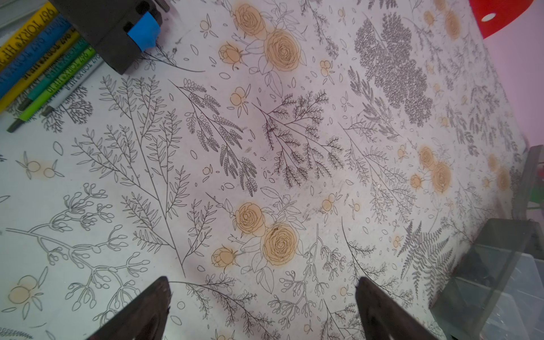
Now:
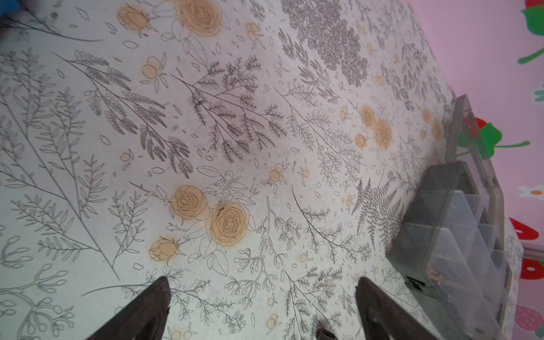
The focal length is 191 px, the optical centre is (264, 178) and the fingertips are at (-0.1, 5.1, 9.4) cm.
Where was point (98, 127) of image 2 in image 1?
[190, 143]
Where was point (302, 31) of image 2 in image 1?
[370, 69]
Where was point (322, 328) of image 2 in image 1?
out of view
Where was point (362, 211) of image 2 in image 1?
[409, 255]
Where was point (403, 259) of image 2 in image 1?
[448, 316]
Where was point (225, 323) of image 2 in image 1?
[263, 338]
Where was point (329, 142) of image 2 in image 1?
[383, 178]
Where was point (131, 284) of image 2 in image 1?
[193, 283]
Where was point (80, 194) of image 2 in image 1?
[169, 198]
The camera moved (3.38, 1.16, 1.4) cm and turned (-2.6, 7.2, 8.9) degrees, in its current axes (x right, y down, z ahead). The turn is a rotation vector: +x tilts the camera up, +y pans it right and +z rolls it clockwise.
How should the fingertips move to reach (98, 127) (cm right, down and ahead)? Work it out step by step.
Match in image 1: (190, 143)
Lens distortion: small
Without the rotation = (190, 143) rotated by (2.6, -7.2, -8.9) degrees = (154, 146)
Shift in x = 154 - 98 = 56 px
Pixels from centre = 154 - 264 = -110 px
Depth = (focal length × move right - pixels from centre × move ahead) / shift = (191 × 3.38 - (-110) × 1.4) / 56 = (645.58 - (-154)) / 56 = 799.58 / 56 = 14.3 cm
Right of the camera ≈ -12.5 cm
Down from the camera ≈ -3.6 cm
From the fingertips = (right, down, depth) - fingertips = (-12.5, -3.6, 14.3) - (-0.1, 5.1, 9.4) = (-12.4, -8.7, 4.9) cm
Is that point where the fingertips would close? no
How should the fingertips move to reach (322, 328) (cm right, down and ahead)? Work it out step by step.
Match in image 1: out of view, so can't triangulate
Depth by eye ≈ 22.4 cm
Right of the camera ≈ 6.8 cm
Down from the camera ≈ 16.5 cm
From the fingertips = (right, down, depth) - fingertips = (6.8, 16.5, 22.4) - (-0.1, 5.1, 9.4) = (6.9, 11.4, 13.0) cm
Is that point where the fingertips would close? no
